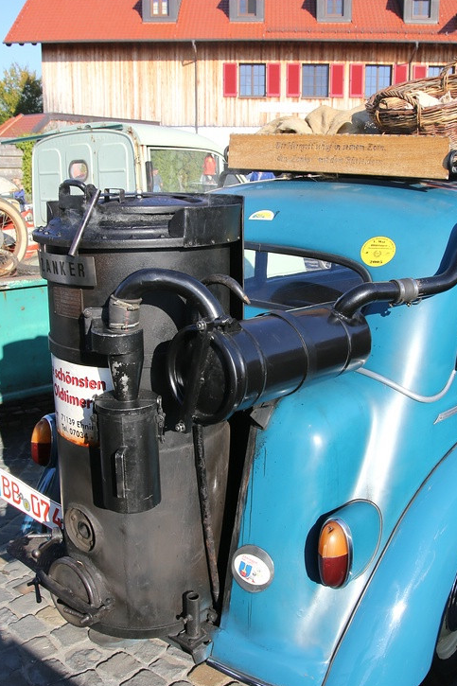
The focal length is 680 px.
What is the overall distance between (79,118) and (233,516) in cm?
2787

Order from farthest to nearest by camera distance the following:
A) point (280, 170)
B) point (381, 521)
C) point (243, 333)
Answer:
point (280, 170) > point (381, 521) > point (243, 333)

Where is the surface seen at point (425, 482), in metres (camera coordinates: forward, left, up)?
(2.43, -0.71, -0.50)

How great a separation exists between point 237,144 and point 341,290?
116 cm

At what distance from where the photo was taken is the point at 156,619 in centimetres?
222

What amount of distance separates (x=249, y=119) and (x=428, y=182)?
25.8 m

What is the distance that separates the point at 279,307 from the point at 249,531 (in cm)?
97

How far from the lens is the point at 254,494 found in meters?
2.30

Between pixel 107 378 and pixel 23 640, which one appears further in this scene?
pixel 23 640

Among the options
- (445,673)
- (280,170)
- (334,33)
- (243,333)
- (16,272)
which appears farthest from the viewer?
(334,33)

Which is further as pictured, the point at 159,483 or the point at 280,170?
the point at 280,170

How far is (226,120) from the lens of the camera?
91.1 feet

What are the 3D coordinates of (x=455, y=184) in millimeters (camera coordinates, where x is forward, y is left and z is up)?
(3266, -1114, 780)

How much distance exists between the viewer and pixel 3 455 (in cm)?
525

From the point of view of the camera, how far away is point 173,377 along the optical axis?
1950 millimetres

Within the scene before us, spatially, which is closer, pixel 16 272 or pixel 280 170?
pixel 280 170

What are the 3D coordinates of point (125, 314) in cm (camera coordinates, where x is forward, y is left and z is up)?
(184, 28, 8)

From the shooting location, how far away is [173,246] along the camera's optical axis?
6.54 ft

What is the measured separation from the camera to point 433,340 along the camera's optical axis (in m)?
2.49

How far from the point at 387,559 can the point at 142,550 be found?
0.82 m

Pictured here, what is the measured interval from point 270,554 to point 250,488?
226 mm

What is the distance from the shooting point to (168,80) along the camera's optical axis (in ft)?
91.5

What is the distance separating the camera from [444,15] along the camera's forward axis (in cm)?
2732
